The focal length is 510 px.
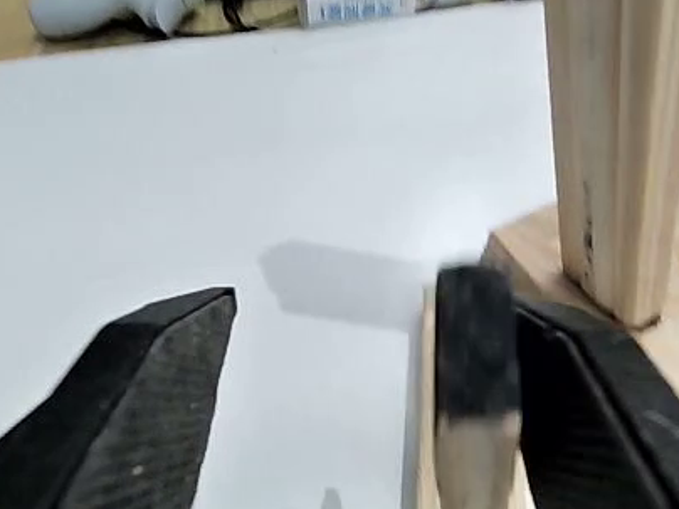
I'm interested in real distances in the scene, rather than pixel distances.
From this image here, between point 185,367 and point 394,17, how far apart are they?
0.370m

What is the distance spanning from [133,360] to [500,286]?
0.177 ft

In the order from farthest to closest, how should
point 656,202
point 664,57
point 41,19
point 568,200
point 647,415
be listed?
point 41,19
point 568,200
point 656,202
point 664,57
point 647,415

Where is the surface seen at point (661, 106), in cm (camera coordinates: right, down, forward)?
(7.8, -3.6, 12.3)

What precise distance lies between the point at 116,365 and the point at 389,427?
0.485ft

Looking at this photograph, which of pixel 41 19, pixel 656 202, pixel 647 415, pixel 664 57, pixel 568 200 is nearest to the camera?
pixel 647 415

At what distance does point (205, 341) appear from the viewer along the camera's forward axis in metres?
0.086

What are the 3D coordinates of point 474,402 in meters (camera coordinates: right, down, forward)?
(0.018, 0.019, 0.064)

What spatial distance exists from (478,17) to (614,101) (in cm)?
28.4

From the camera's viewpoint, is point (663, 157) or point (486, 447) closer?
point (486, 447)

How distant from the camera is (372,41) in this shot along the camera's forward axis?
1.221 feet

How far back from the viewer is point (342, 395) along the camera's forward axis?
0.205 metres

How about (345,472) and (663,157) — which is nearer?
(663,157)

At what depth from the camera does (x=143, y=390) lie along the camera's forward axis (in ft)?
0.214

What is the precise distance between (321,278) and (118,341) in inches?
6.94

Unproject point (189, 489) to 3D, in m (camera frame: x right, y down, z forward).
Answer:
(-0.023, 0.036, 0.078)

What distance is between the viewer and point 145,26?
0.420 metres

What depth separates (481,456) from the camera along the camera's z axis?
67 millimetres

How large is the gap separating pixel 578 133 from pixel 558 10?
1.37 inches

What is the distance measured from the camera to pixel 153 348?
0.069 m

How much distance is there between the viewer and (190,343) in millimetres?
80

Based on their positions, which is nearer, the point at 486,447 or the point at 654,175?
the point at 486,447

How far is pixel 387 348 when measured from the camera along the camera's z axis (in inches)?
8.55
